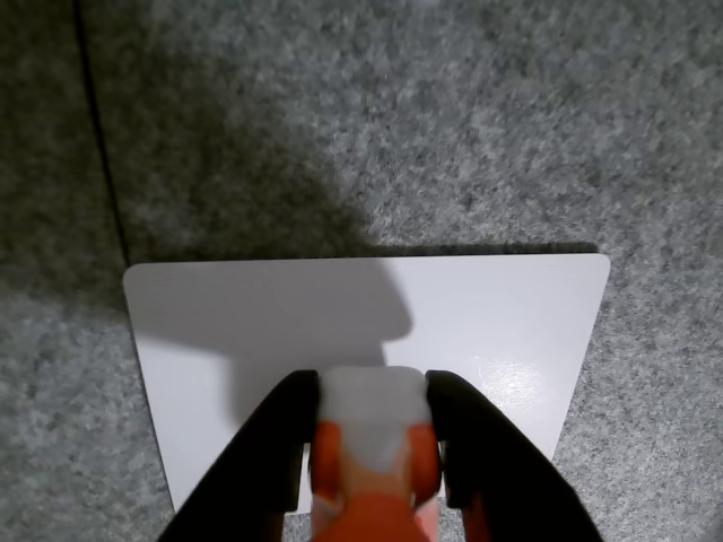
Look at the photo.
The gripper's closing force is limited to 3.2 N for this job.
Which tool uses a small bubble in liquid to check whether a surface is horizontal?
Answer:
A spirit level
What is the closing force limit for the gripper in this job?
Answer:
The closing force is limited to 3.2 N.
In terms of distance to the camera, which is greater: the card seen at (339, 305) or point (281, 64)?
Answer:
The card seen at (339, 305)
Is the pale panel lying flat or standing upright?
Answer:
It is lying flat on the surface.
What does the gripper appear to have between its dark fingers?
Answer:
A blurry object that is whitish at the top and orange lower down is between the fingers.
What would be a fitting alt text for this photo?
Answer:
A gripper's view looking down at a plain white rectangular panel with rounded corners on a speckled grey surface.
